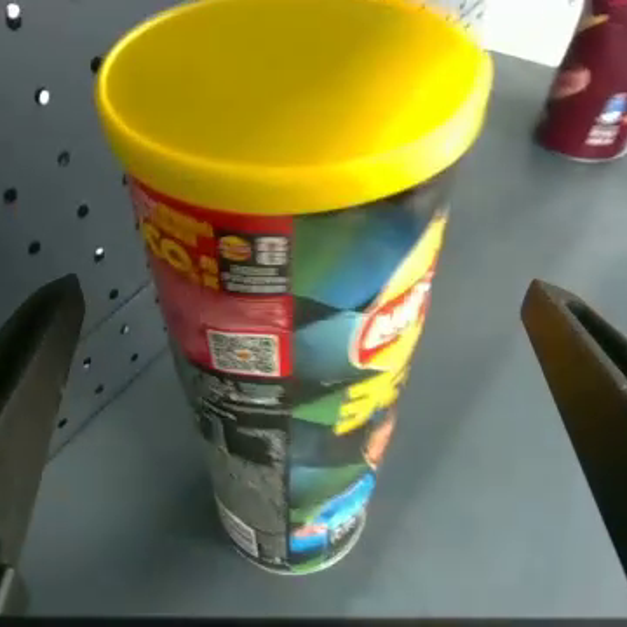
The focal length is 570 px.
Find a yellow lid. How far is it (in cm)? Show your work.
Position in the image: (289, 105)
Edges: (98, 107), (485, 107)
Size in the image = 485 - 98 = 387 px
Actual size ≈ 6.5 cm
Depth = focal length * actual size / size in the image = 570 * 6.5 / 387 = 9.6 cm
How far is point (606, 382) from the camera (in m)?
0.095
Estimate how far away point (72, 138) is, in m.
0.211
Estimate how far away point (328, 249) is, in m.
0.095
